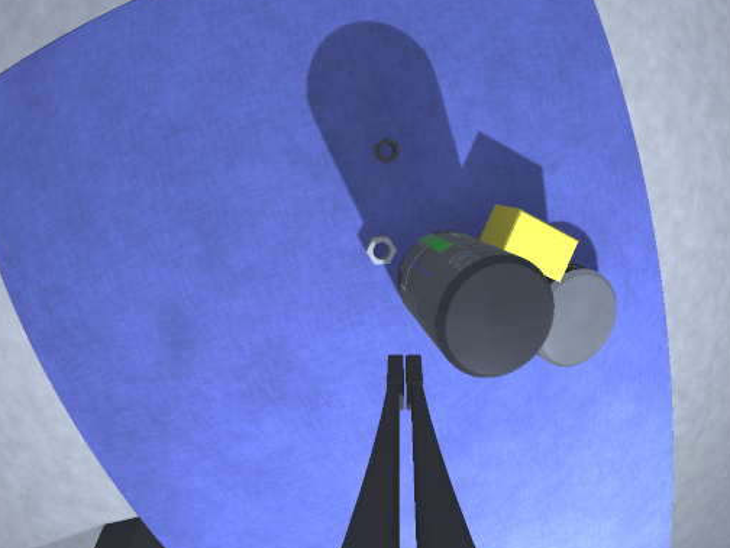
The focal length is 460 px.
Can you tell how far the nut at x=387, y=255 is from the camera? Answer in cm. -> 33.4 cm
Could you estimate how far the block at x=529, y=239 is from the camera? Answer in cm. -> 30.6 cm
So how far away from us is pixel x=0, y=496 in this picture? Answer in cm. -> 109.0 cm
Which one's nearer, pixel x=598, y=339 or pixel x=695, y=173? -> pixel x=598, y=339
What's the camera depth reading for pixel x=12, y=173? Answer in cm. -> 28.6 cm
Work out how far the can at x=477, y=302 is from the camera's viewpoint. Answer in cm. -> 24.0 cm
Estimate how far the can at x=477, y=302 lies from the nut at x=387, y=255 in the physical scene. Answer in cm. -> 10.8 cm
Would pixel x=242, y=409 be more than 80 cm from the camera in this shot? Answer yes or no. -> no
